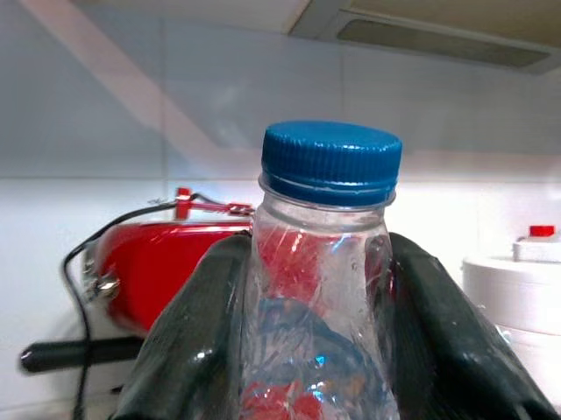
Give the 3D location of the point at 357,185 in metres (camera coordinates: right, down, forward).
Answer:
(0.014, -0.004, 0.067)

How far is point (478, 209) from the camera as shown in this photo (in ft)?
2.215

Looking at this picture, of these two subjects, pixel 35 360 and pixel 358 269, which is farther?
pixel 35 360

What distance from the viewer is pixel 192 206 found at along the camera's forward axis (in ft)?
1.205

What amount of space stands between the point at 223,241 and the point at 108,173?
1.395ft

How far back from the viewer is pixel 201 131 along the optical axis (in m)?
0.495

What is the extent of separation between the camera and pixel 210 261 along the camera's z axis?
0.251ft

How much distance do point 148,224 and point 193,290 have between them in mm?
256

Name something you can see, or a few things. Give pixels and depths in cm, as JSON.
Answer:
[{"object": "blue cap", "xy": [332, 161], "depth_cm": 6.5}]

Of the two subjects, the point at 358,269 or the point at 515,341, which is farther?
the point at 515,341

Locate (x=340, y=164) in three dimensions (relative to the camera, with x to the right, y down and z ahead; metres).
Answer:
(0.010, -0.008, 0.065)

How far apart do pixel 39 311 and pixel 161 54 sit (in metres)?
0.354

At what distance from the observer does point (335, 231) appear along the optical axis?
0.074m

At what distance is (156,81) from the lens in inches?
18.68

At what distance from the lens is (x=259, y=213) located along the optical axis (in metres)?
0.083

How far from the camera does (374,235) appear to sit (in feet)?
0.253

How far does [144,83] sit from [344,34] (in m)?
0.305

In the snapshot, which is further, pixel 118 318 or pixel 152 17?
pixel 152 17
